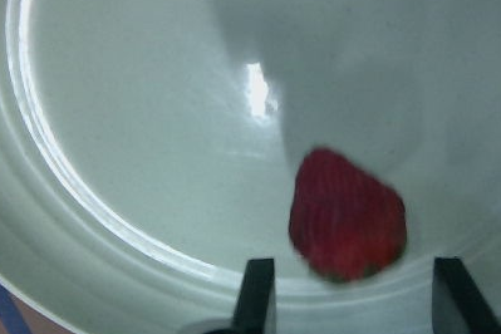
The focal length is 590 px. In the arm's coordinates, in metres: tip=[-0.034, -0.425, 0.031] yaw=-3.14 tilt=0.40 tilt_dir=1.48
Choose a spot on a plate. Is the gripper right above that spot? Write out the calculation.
Plate: pixel (141, 29)
Going straight down, the gripper lands at: (356, 287)
Error right in the image: about -0.055 m
Error up in the image: about 0.065 m
Image right, in the arm's axes = (cos(yaw), sin(yaw)) = (cos(-3.14), sin(-3.14)) = (-1.000, -0.002)
Image up, in the arm's axes = (-sin(yaw), cos(yaw)) = (0.002, -1.000)
Move = error right * image right + error up * image up = -0.055 * (-1.000, -0.002) + 0.065 * (0.002, -1.000) = (0.055, -0.065) m
New position = tip + move = (-0.034, -0.425) + (0.055, -0.065) = (0.021, -0.490) m
Length of the move = sqrt(0.055^2 + (-0.065)^2) = 0.085 m
Lined up (within 0.02 m)? 0.085 >= 0.02, so no
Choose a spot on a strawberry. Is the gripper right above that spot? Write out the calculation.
Strawberry: pixel (347, 227)
Going straight down, the gripper lands at: (356, 287)
Error right in the image: about -0.003 m
Error up in the image: about 0.020 m
Image right, in the arm's axes = (cos(yaw), sin(yaw)) = (cos(-3.14), sin(-3.14)) = (-1.000, -0.002)
Image up, in the arm's axes = (-sin(yaw), cos(yaw)) = (0.002, -1.000)
Move = error right * image right + error up * image up = -0.003 * (-1.000, -0.002) + 0.020 * (0.002, -1.000) = (0.003, -0.020) m
New position = tip + move = (-0.034, -0.425) + (0.003, -0.020) = (-0.031, -0.445) m
Length of the move = sqrt(0.003^2 + (-0.020)^2) = 0.02022 m
Lined up (within 0.02 m)? 0.02022 >= 0.02, so no
